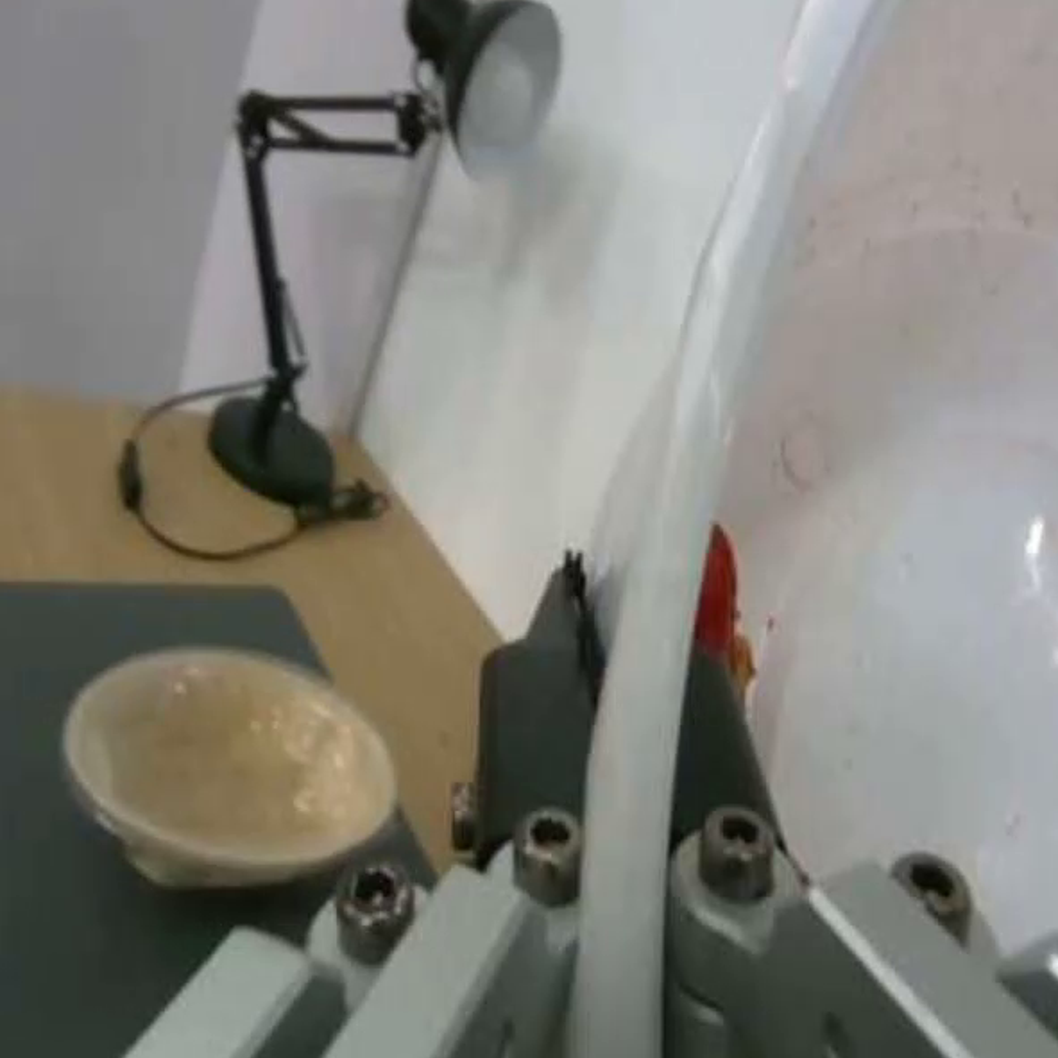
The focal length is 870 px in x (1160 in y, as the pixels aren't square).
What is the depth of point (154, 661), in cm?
59.1
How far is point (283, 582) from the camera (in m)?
0.86
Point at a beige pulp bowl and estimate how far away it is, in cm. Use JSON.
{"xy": [231, 770], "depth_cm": 61.8}
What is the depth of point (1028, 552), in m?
0.19
